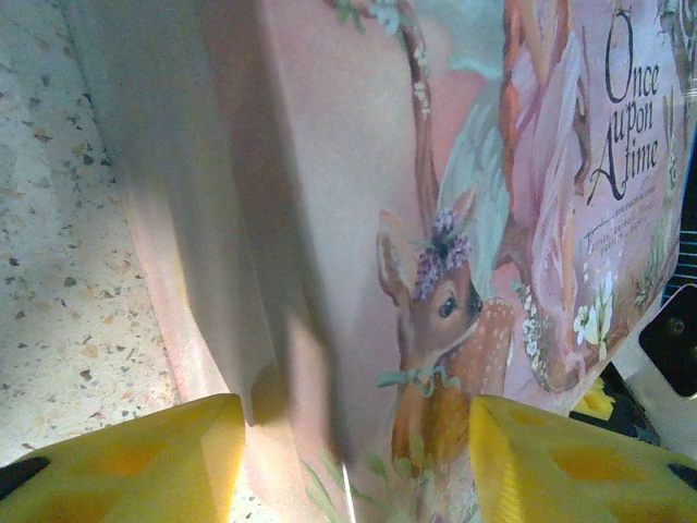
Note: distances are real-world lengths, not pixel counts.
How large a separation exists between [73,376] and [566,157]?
14.1cm

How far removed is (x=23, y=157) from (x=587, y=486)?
130mm

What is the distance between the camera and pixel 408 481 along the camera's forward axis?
0.247 ft

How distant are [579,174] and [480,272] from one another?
55 mm

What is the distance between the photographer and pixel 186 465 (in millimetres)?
65

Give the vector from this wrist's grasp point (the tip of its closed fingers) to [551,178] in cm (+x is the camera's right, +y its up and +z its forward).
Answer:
(4.7, 5.4, 0.8)

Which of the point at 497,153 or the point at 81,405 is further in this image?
the point at 81,405

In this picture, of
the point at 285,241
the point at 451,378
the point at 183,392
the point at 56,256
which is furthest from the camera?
the point at 183,392

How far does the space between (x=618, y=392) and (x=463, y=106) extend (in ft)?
0.646

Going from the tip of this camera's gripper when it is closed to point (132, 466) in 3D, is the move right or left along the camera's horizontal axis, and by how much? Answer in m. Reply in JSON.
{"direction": "left", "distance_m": 0.038}

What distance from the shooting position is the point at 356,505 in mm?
68

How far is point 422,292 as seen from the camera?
70 millimetres

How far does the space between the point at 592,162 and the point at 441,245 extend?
7.7 cm

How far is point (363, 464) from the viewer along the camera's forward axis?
67 mm

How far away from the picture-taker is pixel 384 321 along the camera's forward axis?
0.065 metres

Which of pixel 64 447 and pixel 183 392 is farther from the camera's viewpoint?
pixel 183 392

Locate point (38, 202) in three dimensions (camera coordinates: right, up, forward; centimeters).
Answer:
(-7.5, 1.4, 10.2)

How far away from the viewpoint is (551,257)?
0.354 ft

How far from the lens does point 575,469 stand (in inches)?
2.79

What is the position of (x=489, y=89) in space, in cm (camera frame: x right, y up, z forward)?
(2.5, 3.1, 7.6)

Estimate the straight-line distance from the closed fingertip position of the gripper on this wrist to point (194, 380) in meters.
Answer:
0.053

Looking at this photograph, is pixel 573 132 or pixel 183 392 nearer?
pixel 573 132

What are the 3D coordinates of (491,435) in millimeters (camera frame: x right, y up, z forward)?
(27, -33, 79)

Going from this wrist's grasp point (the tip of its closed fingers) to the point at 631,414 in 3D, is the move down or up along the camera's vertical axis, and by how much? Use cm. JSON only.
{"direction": "down", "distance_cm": 3.7}

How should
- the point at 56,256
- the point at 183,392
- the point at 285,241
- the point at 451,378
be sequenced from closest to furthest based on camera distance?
the point at 285,241 < the point at 451,378 < the point at 56,256 < the point at 183,392

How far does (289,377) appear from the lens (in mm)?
70
